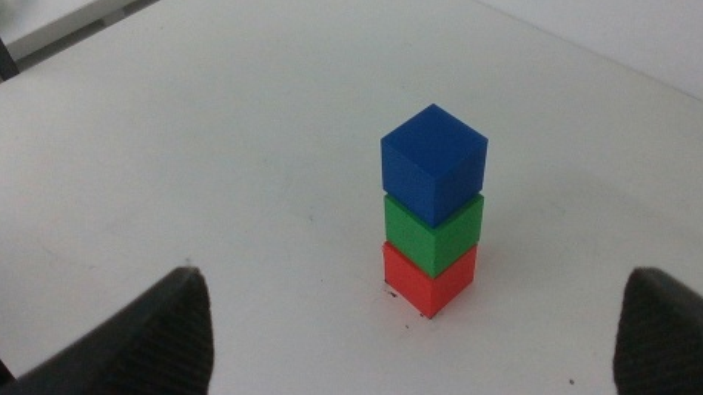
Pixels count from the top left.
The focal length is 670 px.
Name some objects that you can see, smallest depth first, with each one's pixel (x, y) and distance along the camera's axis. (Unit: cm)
1. blue cube: [434, 164]; 41.0 cm
2. green cube: [432, 250]; 44.9 cm
3. red cube: [428, 295]; 48.8 cm

